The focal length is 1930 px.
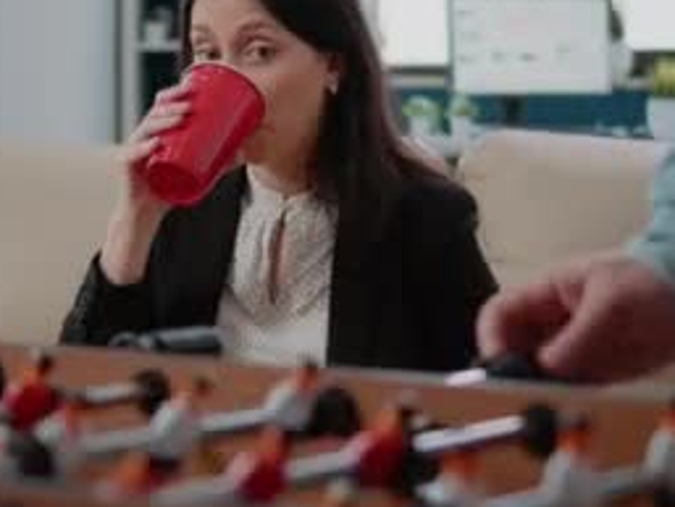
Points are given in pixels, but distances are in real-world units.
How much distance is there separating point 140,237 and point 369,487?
4.43 feet

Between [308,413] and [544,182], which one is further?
[544,182]

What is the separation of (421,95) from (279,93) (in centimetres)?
372

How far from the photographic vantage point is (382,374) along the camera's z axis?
4.19 feet

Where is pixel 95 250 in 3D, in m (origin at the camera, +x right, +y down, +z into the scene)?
(-0.37, 0.00, 2.94)

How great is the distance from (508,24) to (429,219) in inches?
134

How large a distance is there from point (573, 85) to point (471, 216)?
11.2ft

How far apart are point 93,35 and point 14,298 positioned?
2458 mm

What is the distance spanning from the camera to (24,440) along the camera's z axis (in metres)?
1.11

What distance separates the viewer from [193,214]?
257 centimetres

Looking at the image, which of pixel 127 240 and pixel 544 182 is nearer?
pixel 127 240

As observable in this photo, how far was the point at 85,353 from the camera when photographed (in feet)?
4.61

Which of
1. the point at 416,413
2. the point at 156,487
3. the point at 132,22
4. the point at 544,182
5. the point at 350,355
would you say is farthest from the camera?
the point at 132,22

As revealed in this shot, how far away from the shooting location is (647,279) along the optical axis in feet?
4.30

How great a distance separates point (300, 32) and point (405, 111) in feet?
10.9

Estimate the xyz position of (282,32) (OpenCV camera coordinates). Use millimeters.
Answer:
(-73, -293, 2559)

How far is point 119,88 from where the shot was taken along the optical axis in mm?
5618

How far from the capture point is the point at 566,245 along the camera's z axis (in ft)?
9.64

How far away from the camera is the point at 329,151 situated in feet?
8.53

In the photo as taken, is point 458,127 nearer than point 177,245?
No

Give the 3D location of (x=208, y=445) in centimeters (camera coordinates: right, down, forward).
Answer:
(-8, 12, 120)

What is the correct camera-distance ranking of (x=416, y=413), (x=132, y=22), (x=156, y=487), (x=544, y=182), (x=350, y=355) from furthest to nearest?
(x=132, y=22)
(x=544, y=182)
(x=350, y=355)
(x=416, y=413)
(x=156, y=487)

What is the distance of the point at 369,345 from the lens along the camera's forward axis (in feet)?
8.00
